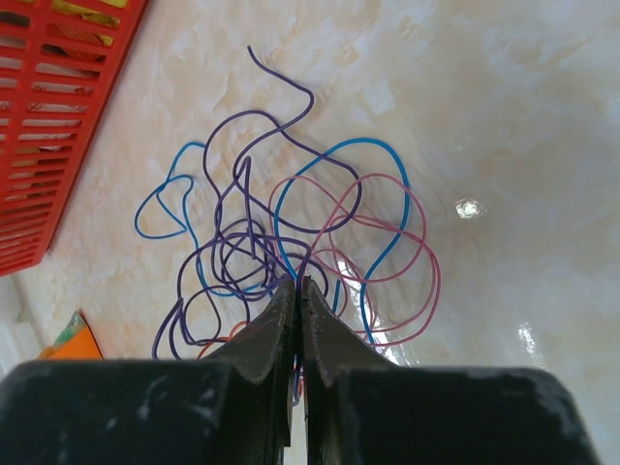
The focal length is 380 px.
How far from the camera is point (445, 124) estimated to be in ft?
0.522

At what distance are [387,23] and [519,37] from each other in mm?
55

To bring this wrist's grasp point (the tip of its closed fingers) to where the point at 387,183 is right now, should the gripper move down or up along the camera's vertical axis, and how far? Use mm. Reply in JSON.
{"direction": "up", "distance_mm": 45}

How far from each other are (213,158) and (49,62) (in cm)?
11.8

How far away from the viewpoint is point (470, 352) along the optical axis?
0.555ft

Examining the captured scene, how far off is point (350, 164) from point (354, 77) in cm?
4.1

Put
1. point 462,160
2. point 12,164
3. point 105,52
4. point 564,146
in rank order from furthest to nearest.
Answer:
point 12,164 > point 105,52 > point 462,160 > point 564,146

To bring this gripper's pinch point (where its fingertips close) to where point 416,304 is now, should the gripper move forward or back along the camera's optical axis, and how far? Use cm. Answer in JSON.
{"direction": "forward", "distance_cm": 3.2}

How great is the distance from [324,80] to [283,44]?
33 mm

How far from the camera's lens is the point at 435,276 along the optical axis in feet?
0.567

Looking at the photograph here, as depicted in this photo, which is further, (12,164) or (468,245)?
(12,164)

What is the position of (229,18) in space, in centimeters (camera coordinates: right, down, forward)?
(-4.7, -12.5, 21.7)

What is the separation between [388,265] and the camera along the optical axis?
0.186m

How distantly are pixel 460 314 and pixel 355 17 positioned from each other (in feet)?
0.471

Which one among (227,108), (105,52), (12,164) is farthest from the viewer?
(12,164)

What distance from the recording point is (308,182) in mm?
205

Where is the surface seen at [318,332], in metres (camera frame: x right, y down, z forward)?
(0.002, 0.024, 0.092)

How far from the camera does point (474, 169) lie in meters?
0.156

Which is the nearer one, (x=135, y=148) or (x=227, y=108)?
(x=227, y=108)

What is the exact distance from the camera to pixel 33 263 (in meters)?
0.417

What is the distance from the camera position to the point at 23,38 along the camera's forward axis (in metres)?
0.215

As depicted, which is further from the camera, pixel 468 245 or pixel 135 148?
pixel 135 148

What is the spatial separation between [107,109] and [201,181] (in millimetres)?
125

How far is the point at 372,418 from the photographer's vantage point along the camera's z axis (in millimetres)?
31

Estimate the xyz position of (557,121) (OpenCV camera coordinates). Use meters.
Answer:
(0.090, -0.041, 0.136)

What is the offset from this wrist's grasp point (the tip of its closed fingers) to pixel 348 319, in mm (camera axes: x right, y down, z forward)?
(24, 25, 56)

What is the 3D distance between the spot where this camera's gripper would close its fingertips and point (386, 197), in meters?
0.064
